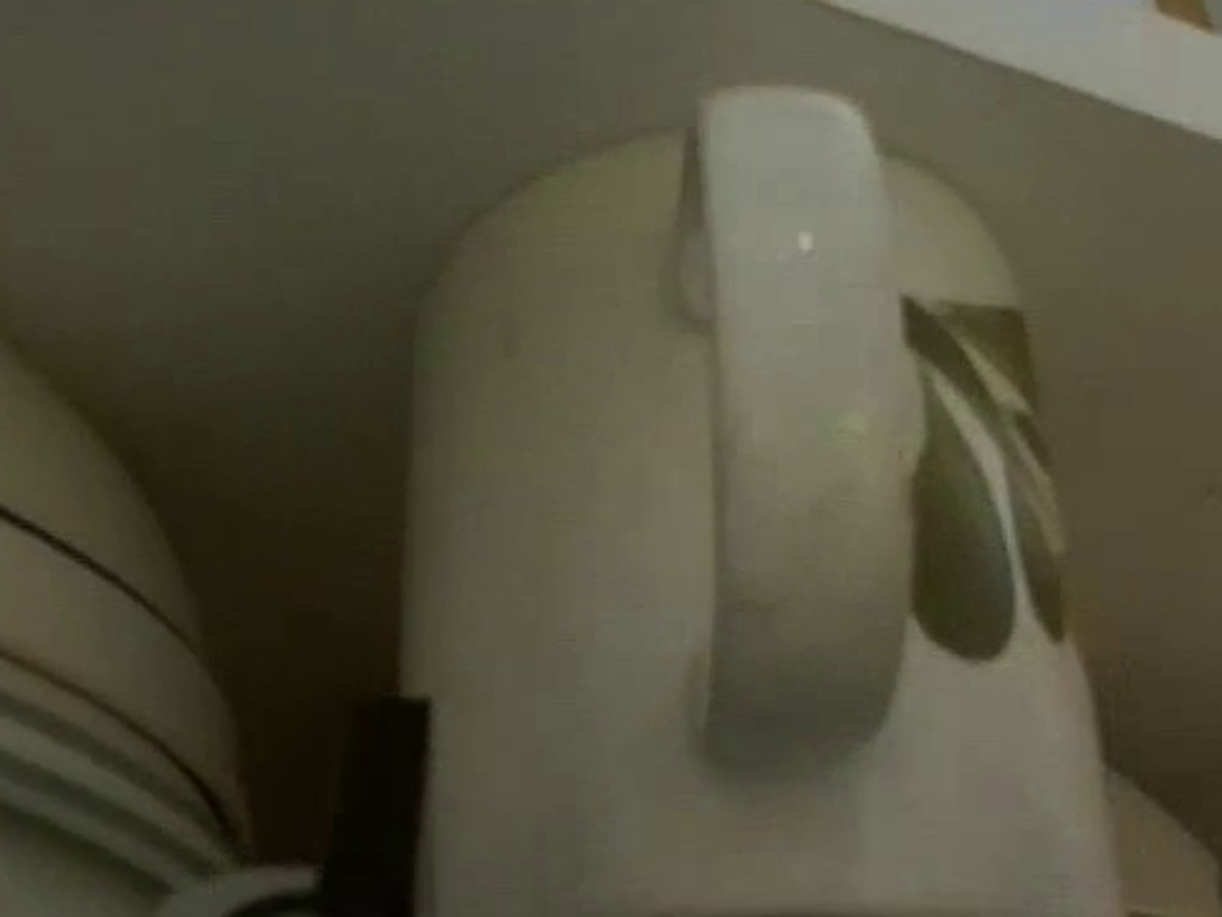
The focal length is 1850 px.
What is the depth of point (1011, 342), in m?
0.221
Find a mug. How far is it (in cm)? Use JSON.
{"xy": [768, 819], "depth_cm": 17.7}
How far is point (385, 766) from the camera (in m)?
0.146
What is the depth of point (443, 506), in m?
0.216
